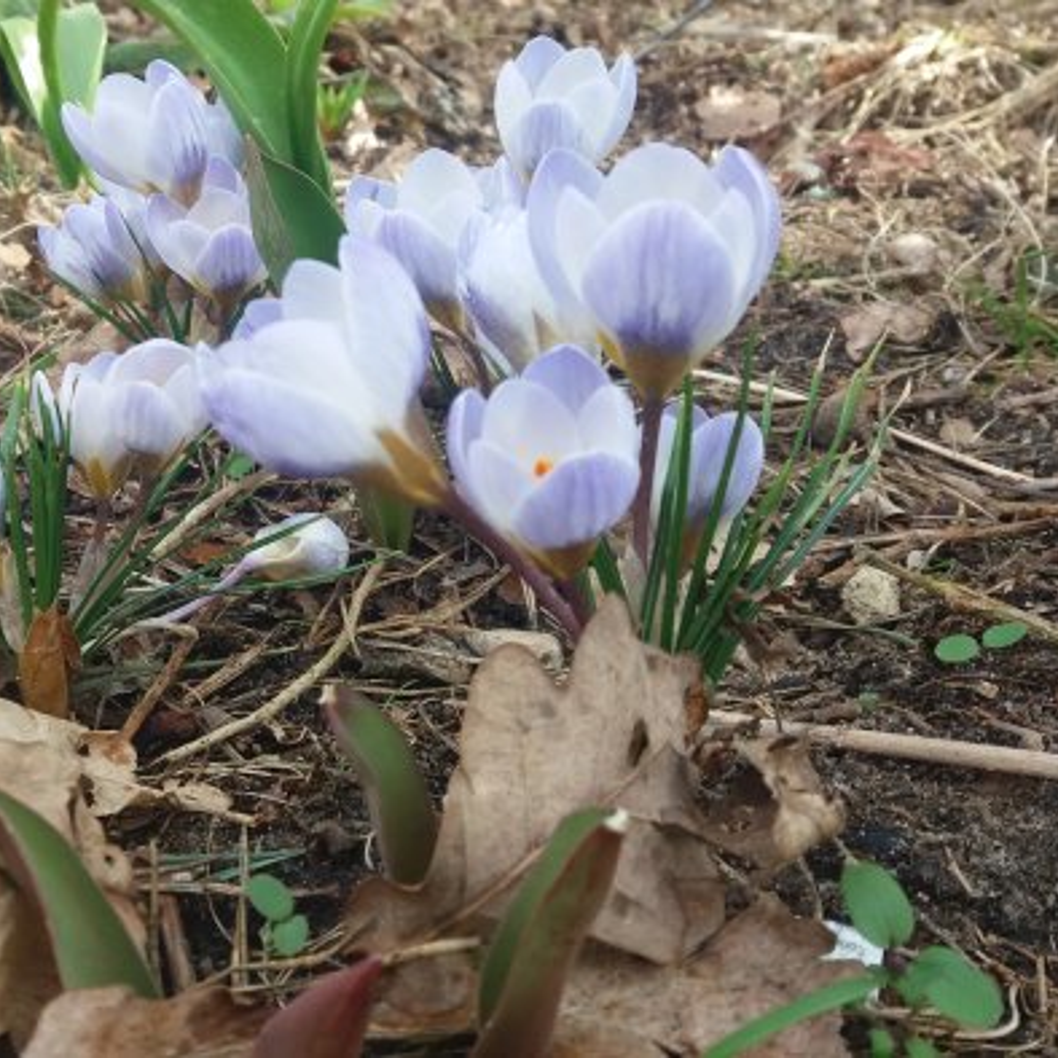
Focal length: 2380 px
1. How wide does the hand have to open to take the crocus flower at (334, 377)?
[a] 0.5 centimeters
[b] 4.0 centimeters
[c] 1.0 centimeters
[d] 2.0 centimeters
[b] 4.0 centimeters
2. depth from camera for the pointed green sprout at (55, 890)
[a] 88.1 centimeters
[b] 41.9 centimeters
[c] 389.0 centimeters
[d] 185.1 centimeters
[b] 41.9 centimeters
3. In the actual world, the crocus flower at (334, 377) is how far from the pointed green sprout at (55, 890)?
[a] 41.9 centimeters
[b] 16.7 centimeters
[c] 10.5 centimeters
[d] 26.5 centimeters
[c] 10.5 centimeters
